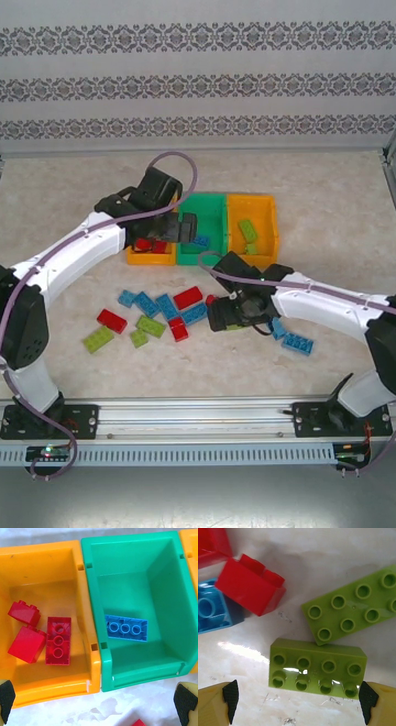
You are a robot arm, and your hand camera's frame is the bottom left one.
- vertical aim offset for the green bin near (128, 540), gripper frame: Up by 8.2cm
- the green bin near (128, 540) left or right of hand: Right
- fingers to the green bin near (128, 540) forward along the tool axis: 14.8cm
